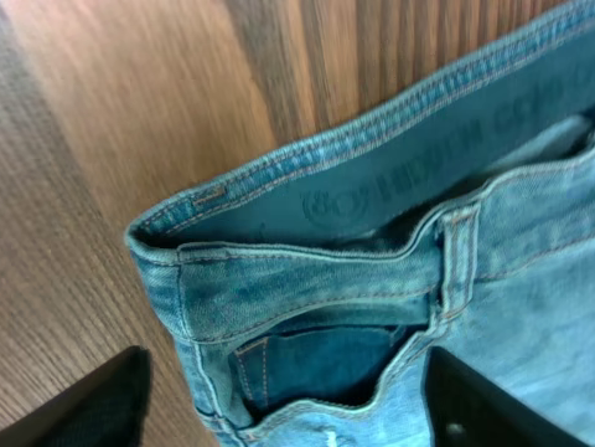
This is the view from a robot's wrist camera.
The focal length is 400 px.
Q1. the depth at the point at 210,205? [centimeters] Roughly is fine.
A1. Somewhere near 13 cm.

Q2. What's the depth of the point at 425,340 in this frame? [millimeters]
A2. Approximately 161 mm.

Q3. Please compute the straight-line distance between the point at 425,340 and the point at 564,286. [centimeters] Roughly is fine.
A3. Just about 6 cm.

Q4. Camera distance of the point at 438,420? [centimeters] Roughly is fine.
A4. It's about 9 cm away.

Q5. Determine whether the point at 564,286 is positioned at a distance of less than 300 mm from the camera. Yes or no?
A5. yes

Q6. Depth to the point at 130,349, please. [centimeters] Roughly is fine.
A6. Roughly 9 cm from the viewpoint.

